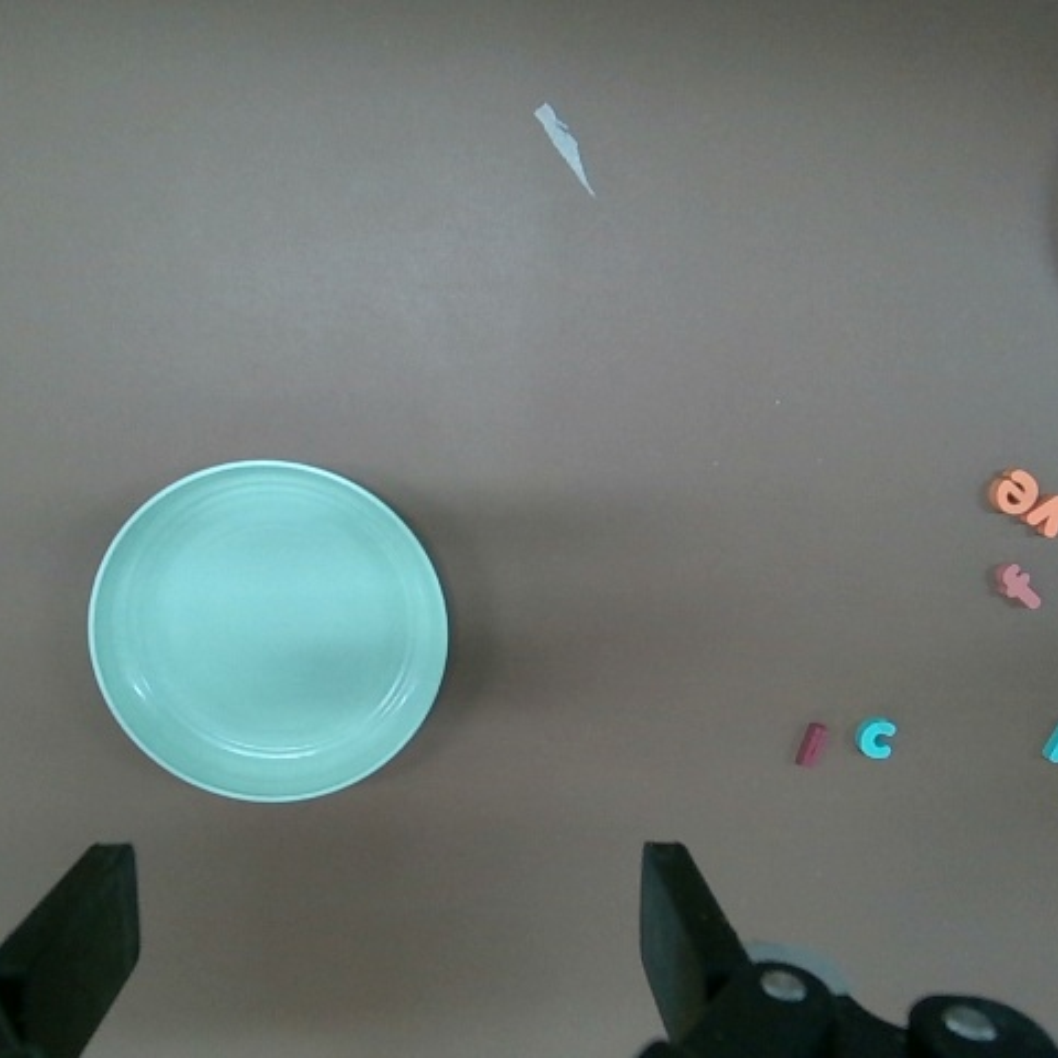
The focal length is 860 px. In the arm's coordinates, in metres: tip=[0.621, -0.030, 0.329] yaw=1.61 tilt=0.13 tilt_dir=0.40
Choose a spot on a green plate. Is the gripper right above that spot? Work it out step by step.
Green plate: pixel (270, 622)
Where the gripper would land: (399, 532)
Gap right in the image ~ -0.076 m
Gap up in the image ~ -0.054 m
Image right, in the arm's axes = (cos(yaw), sin(yaw)) = (cos(1.61), sin(1.61)) = (-0.039, 0.999)
Image up, in the arm's axes = (-sin(yaw), cos(yaw)) = (-0.999, -0.039)
Move = gap right * image right + gap up * image up = -0.076 * (-0.039, 0.999) + (-0.054) * (-0.999, -0.039) = (0.057, -0.074) m
Target = tip + move = (0.621, -0.030) + (0.057, -0.074) = (0.678, -0.104) m
Length of the move = sqrt(0.057**2 + (-0.074)**2) = 0.093 m
Lined up (within 0.02 m)? 0.093 >= 0.02, so no
